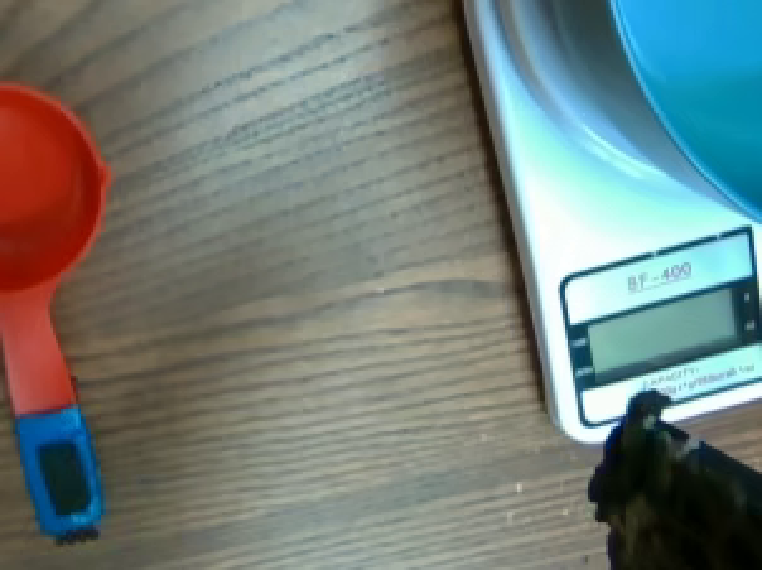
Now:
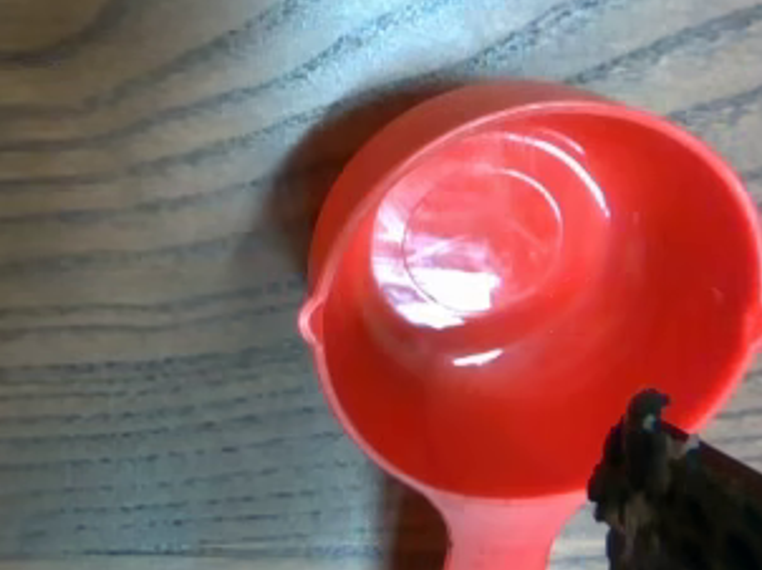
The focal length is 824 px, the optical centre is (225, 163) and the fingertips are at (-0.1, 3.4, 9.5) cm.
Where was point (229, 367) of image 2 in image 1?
out of view
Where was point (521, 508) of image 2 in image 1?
[26, 293]
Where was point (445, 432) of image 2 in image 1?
out of view
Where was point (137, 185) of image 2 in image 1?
out of view
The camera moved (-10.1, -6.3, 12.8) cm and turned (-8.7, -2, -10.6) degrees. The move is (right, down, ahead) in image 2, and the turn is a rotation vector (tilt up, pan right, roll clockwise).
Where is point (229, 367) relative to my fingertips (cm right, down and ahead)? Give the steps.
In image 1: out of view, so can't triangulate
Estimated depth ≈ 14.9 cm
Right of the camera = (x − centre x) × depth ÷ focal length = (229 − 225) × 14.9 ÷ 824 = 0.1 cm
Down from the camera = (y − centre y) × depth ÷ focal length = (367 − 163) × 14.9 ÷ 824 = 3.7 cm
From the fingertips = (right, down, depth) − fingertips = (0.1, 3.7, 14.9) − (-0.1, 3.4, 9.5) = (0.2, 0.3, 5.4) cm
Between the fingers? no
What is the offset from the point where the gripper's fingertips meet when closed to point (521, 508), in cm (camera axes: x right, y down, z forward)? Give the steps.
In image 1: (26, 293)
Lens distortion: small
With the camera's turn undone = (26, 293) rotated by (8.7, 2, 10.6) degrees = (49, 132)
Parallax in x = 49 − 521 = -472 px
Pixels from centre = 49 − 225 = -176 px
Depth = (focal length × move right − pixels from centre × move ahead) ÷ parallax = (824 × (-10.1) − (-176) × 12.8) ÷ (-472) = (-8322.4 − (-2252.8)) ÷ (-472) = -6069.6 ÷ (-472) = 12.9 cm
Right of the camera = (x − centre x) × depth ÷ focal length = (521 − 225) × 12.9 ÷ 824 = 4.6 cm
Down from the camera = (y − centre y) × depth ÷ focal length = (508 − 163) × 12.9 ÷ 824 = 5.4 cm
From the fingertips = (right, down, depth) − fingertips = (4.6, 5.4, 12.9) − (-0.1, 3.4, 9.5) = (4.7, 2.0, 3.4) cm
Between the fingers? no
